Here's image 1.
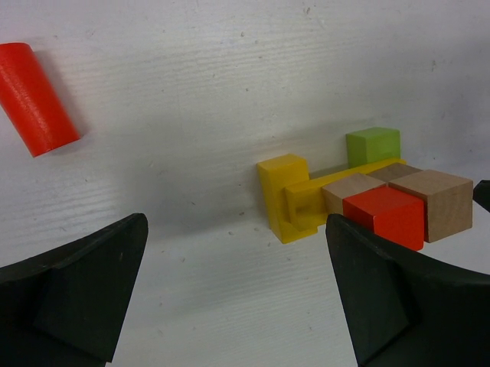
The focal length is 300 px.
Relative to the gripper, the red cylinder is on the left.
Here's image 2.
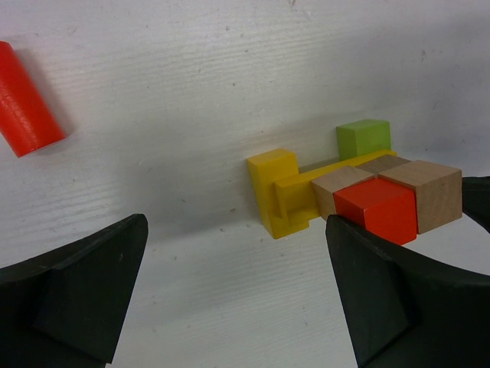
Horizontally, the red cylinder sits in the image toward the left.
